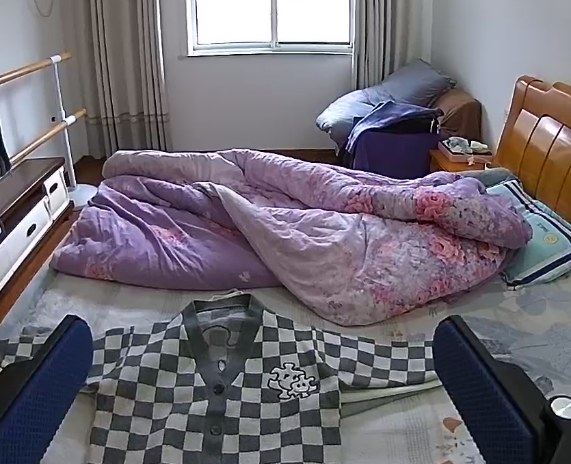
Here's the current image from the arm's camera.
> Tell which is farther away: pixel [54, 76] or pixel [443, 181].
pixel [54, 76]
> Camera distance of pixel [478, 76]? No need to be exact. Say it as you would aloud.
two hundred forty-three centimetres
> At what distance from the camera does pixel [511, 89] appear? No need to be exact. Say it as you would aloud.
two hundred five centimetres
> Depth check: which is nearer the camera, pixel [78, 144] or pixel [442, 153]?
pixel [442, 153]
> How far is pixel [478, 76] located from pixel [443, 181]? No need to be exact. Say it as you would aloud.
one hundred forty-one centimetres
